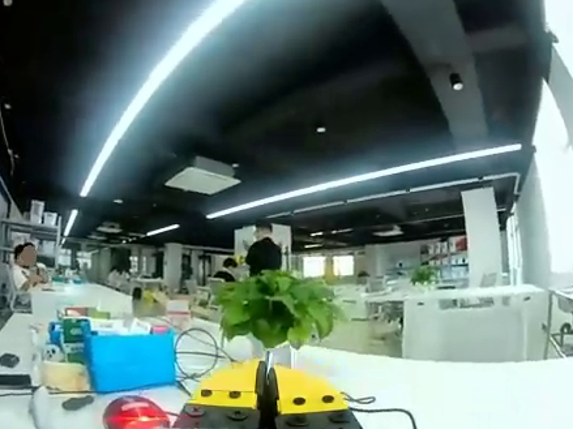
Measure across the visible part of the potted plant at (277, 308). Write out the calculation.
Actual span ≈ 33.1 cm
Edge pixels: (220, 311), (339, 305)
Span in the image = √((339 - 220)² + (311 - 305)²) = 119 px
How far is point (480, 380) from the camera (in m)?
0.49
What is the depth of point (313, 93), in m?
2.41
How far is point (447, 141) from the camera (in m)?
2.94
